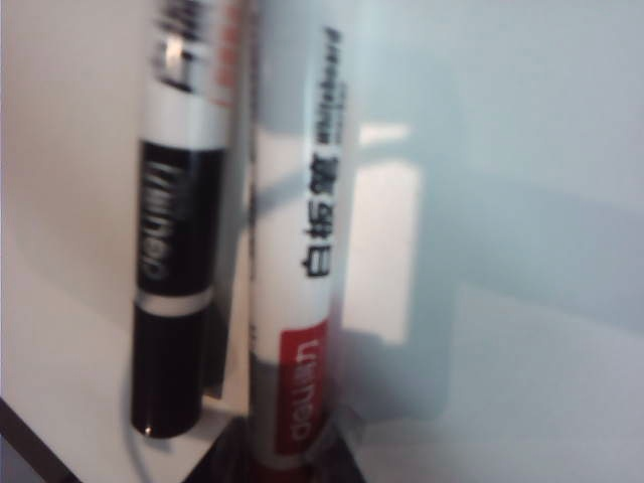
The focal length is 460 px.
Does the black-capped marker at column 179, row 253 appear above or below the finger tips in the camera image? Above
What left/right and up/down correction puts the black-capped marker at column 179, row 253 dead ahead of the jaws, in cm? Left: 1.7 centimeters, up: 3.8 centimeters
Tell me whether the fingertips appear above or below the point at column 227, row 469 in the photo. Above
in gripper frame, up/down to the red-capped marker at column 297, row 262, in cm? Up: 3.9 centimeters
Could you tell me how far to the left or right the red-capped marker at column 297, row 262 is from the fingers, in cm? Right: 0.4 centimeters
